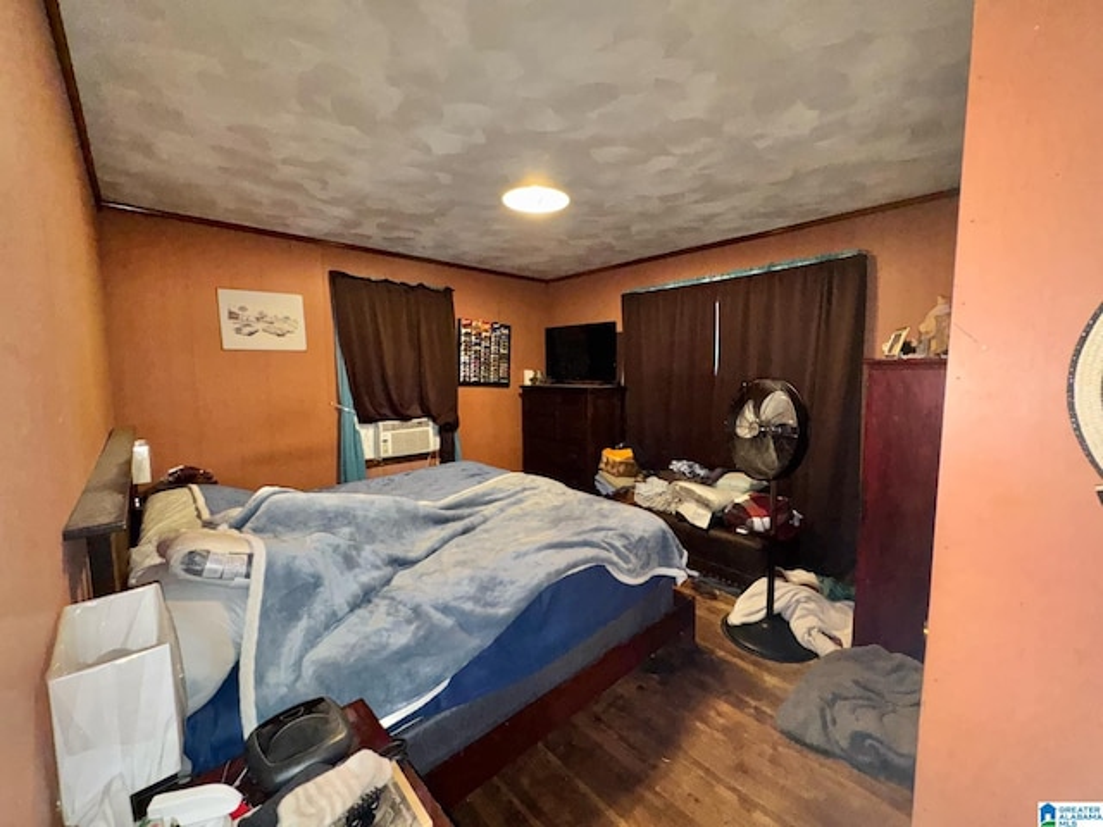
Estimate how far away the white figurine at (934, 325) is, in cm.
208.0
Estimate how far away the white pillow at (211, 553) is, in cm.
120.5
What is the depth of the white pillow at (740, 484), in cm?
317.4
